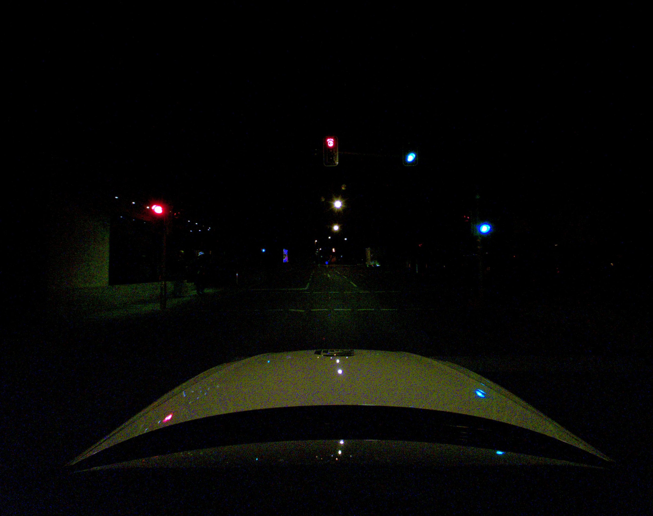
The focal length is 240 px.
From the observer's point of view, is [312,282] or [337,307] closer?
[337,307]

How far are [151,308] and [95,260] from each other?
1.95m

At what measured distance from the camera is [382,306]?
7699 millimetres

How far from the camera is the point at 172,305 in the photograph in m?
8.03

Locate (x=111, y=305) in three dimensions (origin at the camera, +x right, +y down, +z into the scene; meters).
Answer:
(-6.63, 1.46, 7.37)

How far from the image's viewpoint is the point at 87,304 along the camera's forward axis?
21.9 ft

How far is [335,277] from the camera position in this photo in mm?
20795

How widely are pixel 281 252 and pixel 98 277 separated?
58.0 metres

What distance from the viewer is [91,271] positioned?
22.4 ft

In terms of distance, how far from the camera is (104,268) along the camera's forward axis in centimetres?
721

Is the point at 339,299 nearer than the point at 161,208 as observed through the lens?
No

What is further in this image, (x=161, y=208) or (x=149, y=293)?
(x=149, y=293)

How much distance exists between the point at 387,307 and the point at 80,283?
8551 mm

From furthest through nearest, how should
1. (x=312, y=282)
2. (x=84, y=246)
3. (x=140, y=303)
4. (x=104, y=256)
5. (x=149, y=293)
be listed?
(x=312, y=282)
(x=149, y=293)
(x=140, y=303)
(x=104, y=256)
(x=84, y=246)

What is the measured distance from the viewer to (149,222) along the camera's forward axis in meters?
8.90

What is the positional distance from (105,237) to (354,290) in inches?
369

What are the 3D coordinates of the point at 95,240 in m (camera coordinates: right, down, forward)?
(-6.68, -0.44, 6.93)

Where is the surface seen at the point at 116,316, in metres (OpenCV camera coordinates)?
(-5.70, 1.56, 6.49)

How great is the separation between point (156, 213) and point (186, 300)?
320cm

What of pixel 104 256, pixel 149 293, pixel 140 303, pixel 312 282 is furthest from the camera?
pixel 312 282

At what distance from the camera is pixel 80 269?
6533 millimetres

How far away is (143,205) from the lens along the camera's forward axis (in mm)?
7452

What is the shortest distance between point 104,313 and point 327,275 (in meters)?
16.6
